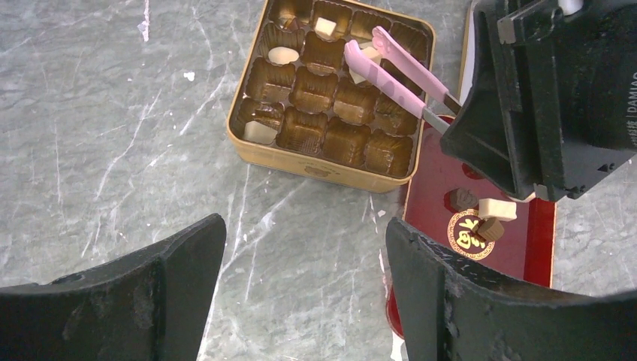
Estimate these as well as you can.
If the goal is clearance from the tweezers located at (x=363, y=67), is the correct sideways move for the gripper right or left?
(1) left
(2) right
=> (1)
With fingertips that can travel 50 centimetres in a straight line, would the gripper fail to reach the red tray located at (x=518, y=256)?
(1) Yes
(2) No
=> (2)
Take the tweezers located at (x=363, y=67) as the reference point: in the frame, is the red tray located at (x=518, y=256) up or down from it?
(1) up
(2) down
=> (2)
